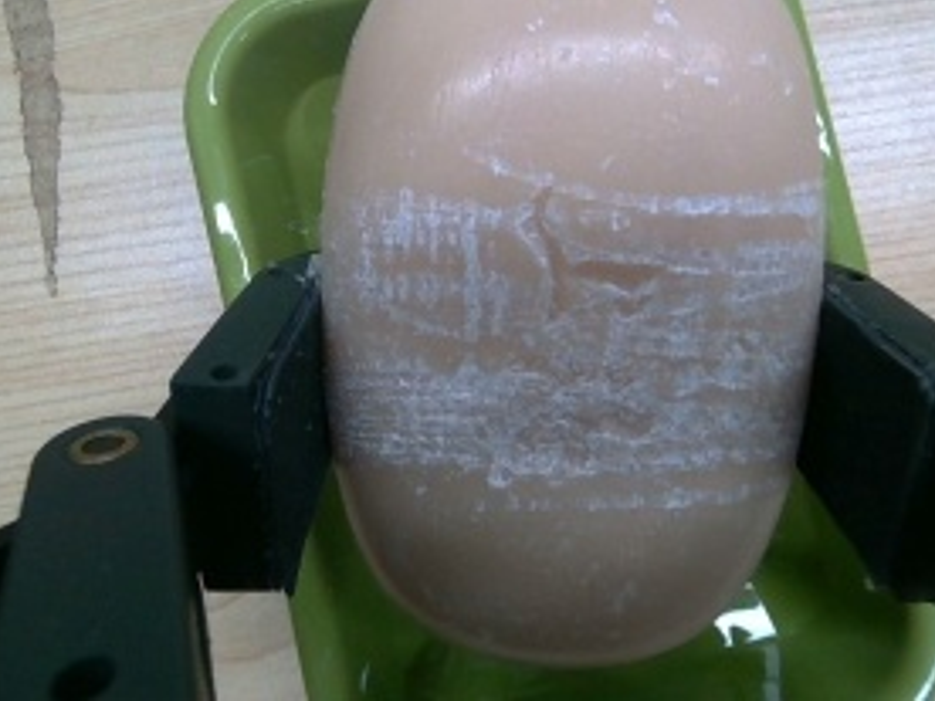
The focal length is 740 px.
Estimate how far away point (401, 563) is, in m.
0.079
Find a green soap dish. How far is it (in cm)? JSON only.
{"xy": [818, 638], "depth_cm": 11.5}
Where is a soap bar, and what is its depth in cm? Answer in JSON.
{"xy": [574, 198], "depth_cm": 6.7}
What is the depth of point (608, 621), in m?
0.076
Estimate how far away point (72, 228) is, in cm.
14.8
